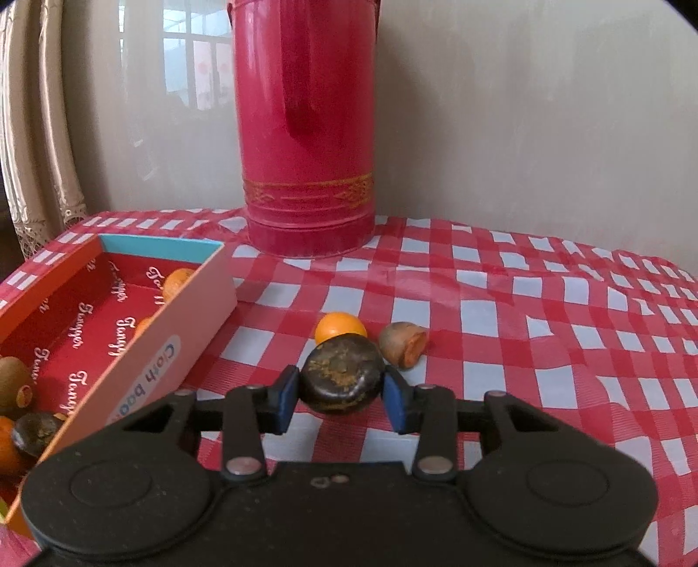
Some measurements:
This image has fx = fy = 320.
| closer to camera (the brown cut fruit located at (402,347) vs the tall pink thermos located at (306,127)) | The brown cut fruit |
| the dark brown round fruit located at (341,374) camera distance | 12.4 centimetres |
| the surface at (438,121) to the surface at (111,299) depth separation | 8.9 centimetres |
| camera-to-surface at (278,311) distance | 26.1 centimetres |
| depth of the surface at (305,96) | 21.9 centimetres |
